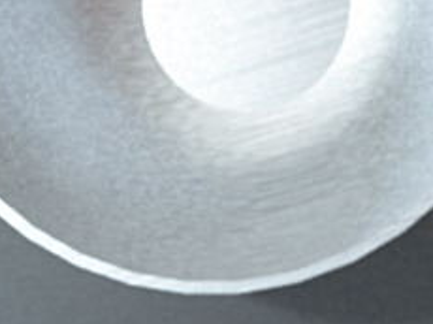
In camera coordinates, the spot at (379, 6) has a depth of 11.4 in.
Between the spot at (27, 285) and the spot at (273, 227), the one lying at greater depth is the spot at (27, 285).
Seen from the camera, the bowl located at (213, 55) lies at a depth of 12.0 in.
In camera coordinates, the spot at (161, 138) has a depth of 11.8 in.
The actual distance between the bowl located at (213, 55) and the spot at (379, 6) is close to 2.3 in.
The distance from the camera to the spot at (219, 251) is 10.2 in.
